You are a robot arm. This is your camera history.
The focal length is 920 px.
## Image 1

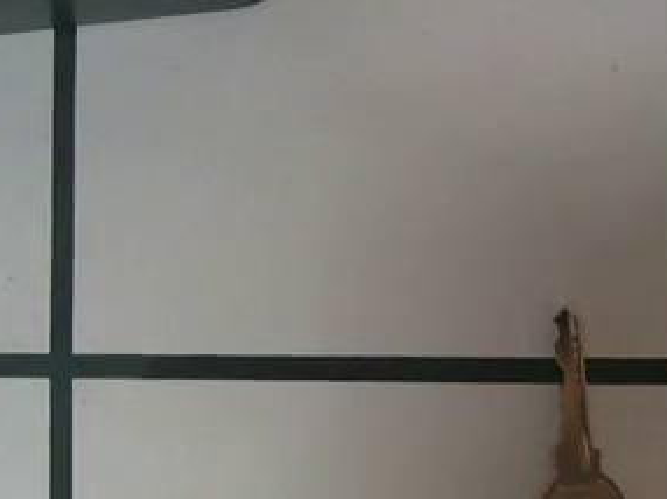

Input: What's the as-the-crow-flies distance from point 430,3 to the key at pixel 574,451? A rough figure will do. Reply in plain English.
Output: The key at pixel 574,451 lies at a distance from point 430,3 of about 7 centimetres.
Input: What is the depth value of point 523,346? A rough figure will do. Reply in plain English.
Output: Seen from the camera, point 523,346 lies at a depth of 14 centimetres.
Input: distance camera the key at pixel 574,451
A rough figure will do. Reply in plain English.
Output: The distance between the camera and the key at pixel 574,451 comes out to 13 centimetres.
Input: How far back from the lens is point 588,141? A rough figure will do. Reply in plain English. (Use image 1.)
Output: Point 588,141 appears at a camera distance of 14 centimetres.
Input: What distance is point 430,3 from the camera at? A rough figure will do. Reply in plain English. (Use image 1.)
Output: Point 430,3 lies at roughly 15 centimetres from the camera.
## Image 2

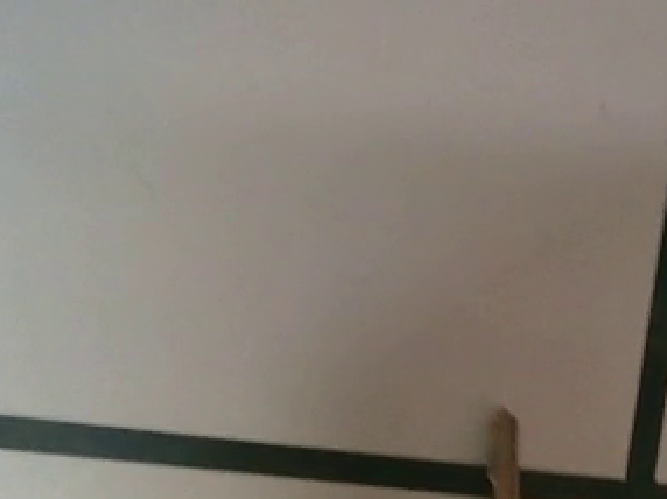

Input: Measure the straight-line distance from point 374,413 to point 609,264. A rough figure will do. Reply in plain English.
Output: Going straight from point 374,413 to point 609,264 covers 3 centimetres.
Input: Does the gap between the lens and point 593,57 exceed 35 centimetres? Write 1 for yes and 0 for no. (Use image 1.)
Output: 0
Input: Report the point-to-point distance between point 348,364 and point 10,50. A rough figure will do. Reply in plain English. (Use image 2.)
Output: The distance of point 348,364 from point 10,50 is about 5 centimetres.
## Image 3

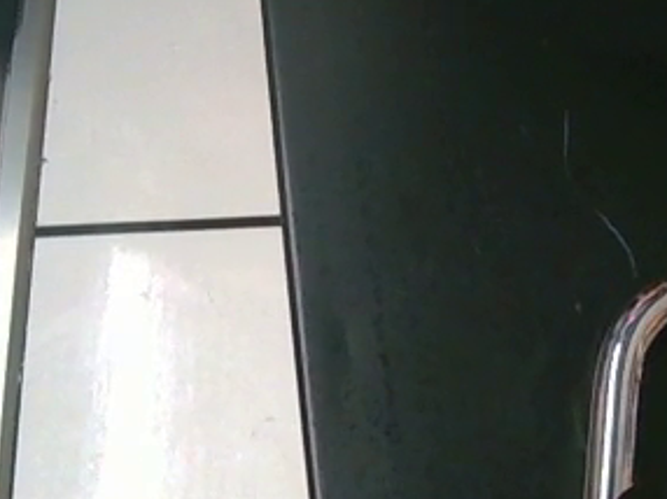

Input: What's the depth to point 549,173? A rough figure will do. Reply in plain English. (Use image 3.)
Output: The depth of point 549,173 is 11 centimetres.
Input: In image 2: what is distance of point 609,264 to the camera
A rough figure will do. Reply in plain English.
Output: In camera coordinates, point 609,264 has a depth of 11 centimetres.
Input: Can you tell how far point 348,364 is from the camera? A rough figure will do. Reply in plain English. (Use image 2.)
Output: Point 348,364 has a depth from the camera of 11 centimetres.
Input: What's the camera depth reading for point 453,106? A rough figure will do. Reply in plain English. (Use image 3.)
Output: The estimated depth of point 453,106 from the camera is 12 centimetres.
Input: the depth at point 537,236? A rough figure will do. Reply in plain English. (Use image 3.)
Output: Judging by eye, point 537,236 is 11 centimetres from the camera.
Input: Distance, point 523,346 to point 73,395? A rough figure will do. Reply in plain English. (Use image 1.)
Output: Between point 523,346 and point 73,395, the distance is 7 centimetres.
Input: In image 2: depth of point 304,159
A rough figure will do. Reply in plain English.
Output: Point 304,159 is at a depth of 11 centimetres.
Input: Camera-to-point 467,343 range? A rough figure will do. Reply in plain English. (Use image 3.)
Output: The depth at point 467,343 is 10 centimetres.
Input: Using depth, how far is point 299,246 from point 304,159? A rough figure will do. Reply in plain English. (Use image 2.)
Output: Measured in 3D, the distance from point 299,246 to point 304,159 is 1 centimetre.
